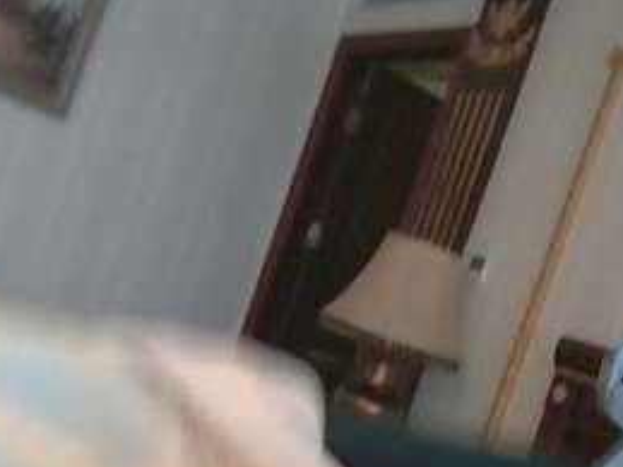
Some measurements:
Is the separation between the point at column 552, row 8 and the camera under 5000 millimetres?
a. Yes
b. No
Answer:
a.
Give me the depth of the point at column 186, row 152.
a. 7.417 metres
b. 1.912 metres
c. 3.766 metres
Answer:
c.
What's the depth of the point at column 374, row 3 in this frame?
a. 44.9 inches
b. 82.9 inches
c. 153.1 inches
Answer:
c.
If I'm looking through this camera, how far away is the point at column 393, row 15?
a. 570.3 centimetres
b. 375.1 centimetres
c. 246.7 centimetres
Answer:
b.
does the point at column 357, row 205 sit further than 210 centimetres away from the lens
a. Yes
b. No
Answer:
a.
